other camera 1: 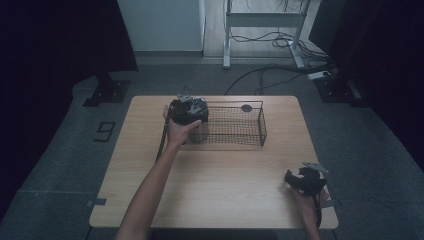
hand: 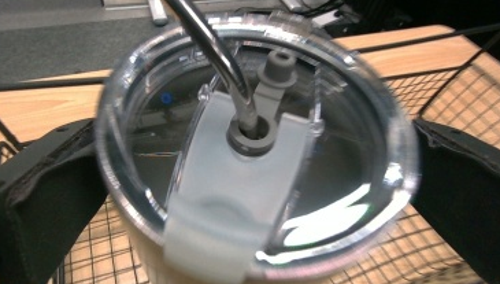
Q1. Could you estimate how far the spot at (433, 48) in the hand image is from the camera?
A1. That's 46.2 centimetres.

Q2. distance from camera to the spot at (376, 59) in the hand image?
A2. Somewhere near 42.3 centimetres.

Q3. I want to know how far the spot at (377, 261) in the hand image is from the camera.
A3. Maybe 24.8 centimetres.

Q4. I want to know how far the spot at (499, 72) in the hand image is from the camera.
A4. About 45.0 centimetres from the camera.

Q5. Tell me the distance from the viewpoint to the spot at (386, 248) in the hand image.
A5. Roughly 25.6 centimetres.

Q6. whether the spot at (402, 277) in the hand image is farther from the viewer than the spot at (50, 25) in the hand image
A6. No

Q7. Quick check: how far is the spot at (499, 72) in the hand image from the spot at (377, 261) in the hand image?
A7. About 38.5 centimetres, straight-line.

